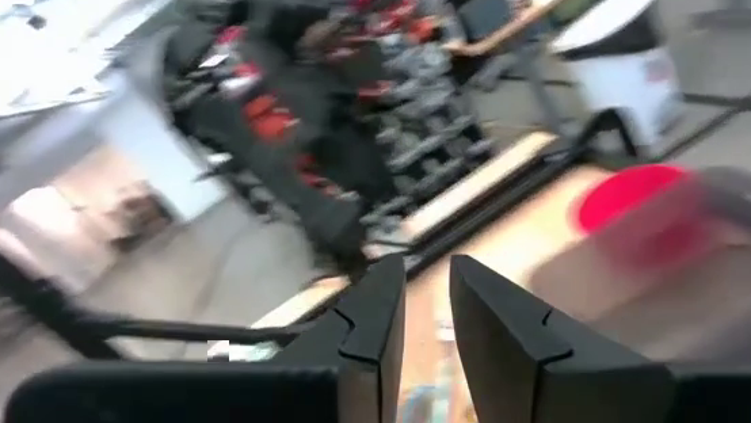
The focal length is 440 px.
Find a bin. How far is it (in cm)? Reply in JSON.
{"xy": [612, 49], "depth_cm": 183.9}
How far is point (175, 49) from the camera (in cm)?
50.0
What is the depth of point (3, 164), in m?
4.25
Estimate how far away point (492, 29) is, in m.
2.13
